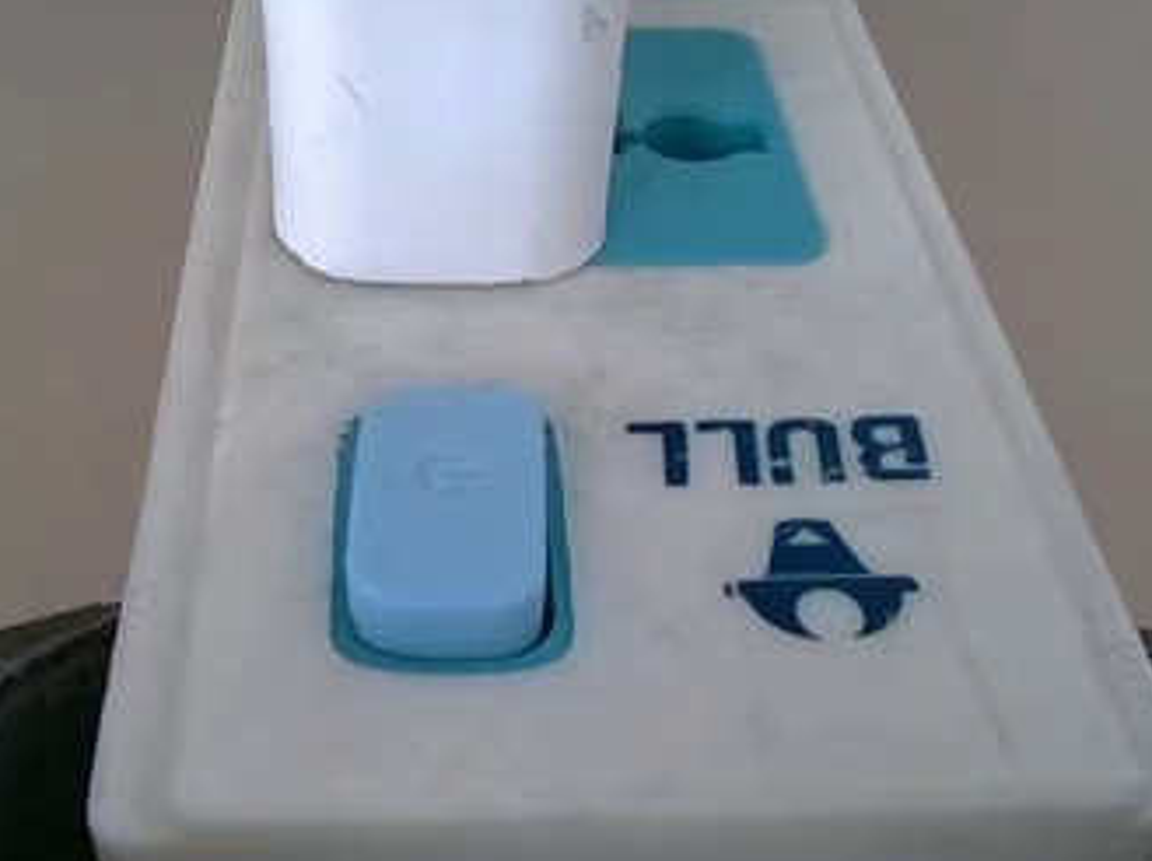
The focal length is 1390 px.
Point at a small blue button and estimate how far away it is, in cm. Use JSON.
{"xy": [442, 568], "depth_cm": 7.2}
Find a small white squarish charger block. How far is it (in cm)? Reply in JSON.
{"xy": [824, 729], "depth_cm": 6.9}
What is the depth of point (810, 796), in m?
0.067
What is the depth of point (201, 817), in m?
0.065
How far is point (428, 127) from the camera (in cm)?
8.4
